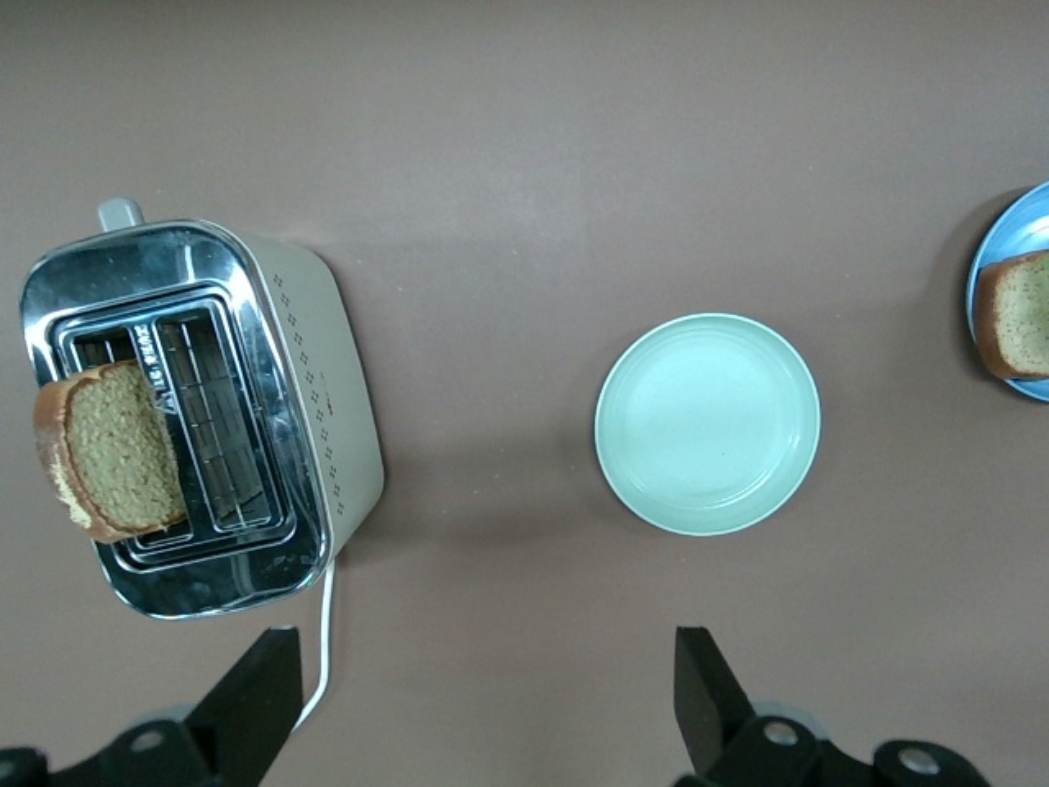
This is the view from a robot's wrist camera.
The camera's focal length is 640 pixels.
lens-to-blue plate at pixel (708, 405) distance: 56.9 centimetres
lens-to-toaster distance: 38.2 centimetres
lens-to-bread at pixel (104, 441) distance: 37.1 centimetres
